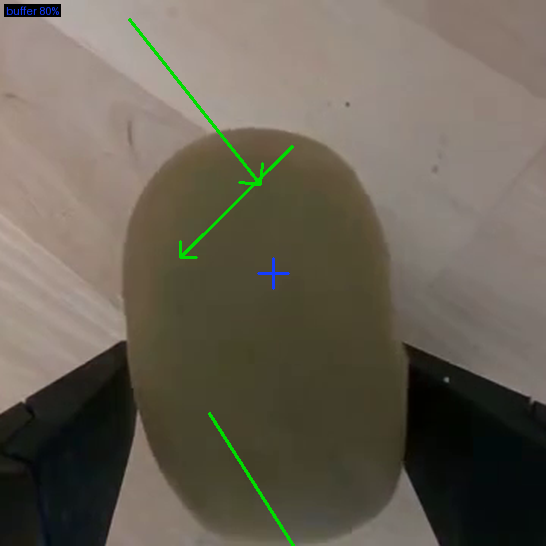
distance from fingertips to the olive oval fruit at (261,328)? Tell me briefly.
Straight-line range from the fingertips to the olive oval fruit at (261,328): 32 mm.

